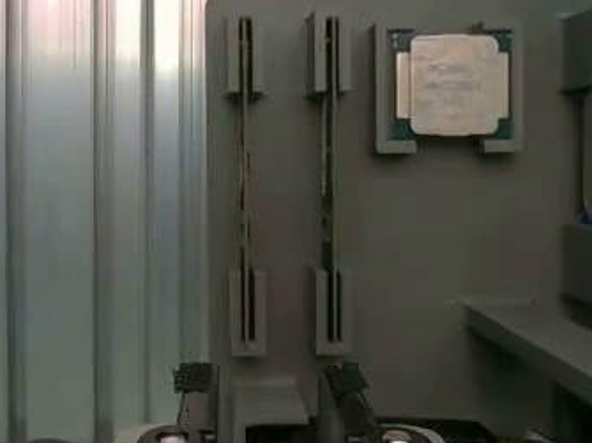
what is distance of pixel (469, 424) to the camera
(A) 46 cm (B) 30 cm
B
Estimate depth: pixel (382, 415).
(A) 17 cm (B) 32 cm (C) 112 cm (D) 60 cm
B
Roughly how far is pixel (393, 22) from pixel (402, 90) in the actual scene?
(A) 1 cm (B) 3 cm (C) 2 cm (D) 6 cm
B
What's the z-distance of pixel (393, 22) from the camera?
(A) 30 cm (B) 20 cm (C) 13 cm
A
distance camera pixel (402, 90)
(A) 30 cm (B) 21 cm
A
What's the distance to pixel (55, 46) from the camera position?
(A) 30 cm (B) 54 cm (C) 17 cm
A
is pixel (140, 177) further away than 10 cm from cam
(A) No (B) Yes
B
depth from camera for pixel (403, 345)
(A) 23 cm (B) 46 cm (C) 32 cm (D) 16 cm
C
